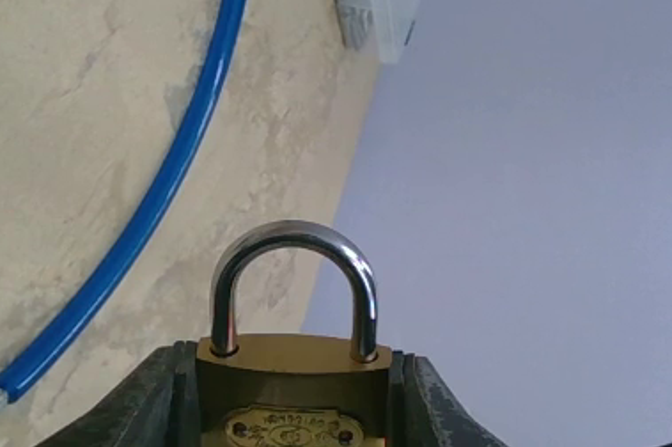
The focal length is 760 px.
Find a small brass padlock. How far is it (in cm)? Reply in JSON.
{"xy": [291, 389], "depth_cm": 13.2}
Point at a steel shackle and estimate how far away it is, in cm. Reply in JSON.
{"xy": [350, 259], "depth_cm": 13.3}
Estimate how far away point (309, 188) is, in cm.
64.2
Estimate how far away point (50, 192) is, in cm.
31.6
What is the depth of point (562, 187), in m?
0.738
